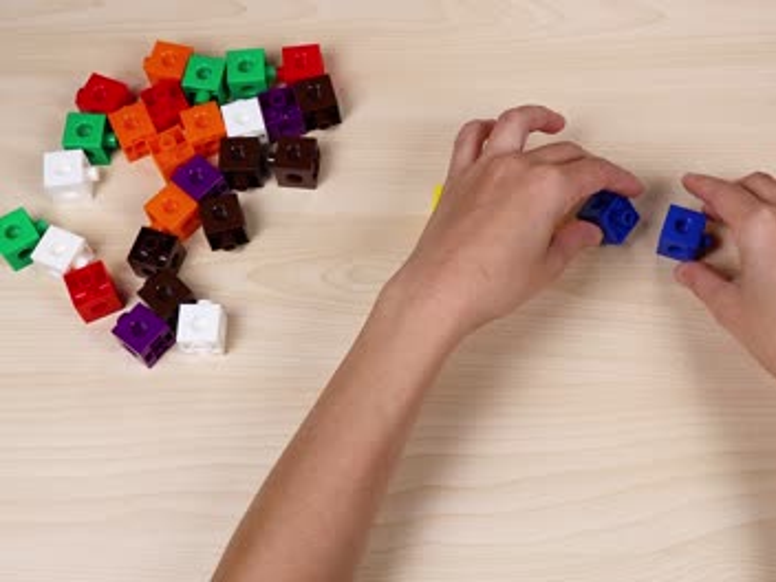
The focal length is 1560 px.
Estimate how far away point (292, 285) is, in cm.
73.1
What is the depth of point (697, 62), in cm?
78.6
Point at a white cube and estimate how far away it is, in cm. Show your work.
Pixel: (60, 252)
Edges: (34, 254), (91, 250)
Span in pixels = sqrt((91 - 34)^2 + (254 - 250)^2) = 57 px
Real span: about 2.7 cm
Distance = focal length * real span / span in pixels = 1560 * 2.7 / 57 = 73.9 cm
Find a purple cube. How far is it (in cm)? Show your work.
Pixel: (144, 333)
Edges: (122, 314), (164, 353)
Span in pixels = sqrt((164 - 122)^2 + (353 - 314)^2) = 57 px
Real span: about 2.6 cm
Distance = focal length * real span / span in pixels = 1560 * 2.6 / 57 = 71.2 cm
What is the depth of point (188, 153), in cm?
76.2
